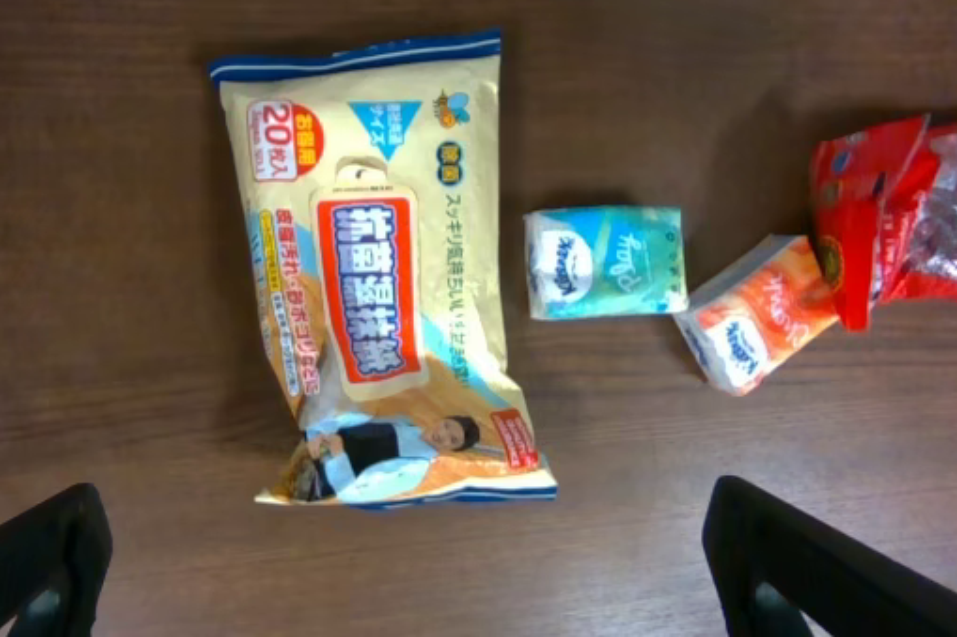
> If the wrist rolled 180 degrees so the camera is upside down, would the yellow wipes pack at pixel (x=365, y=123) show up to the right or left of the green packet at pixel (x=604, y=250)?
right
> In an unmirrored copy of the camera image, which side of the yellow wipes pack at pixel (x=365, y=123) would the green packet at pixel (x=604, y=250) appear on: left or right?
right
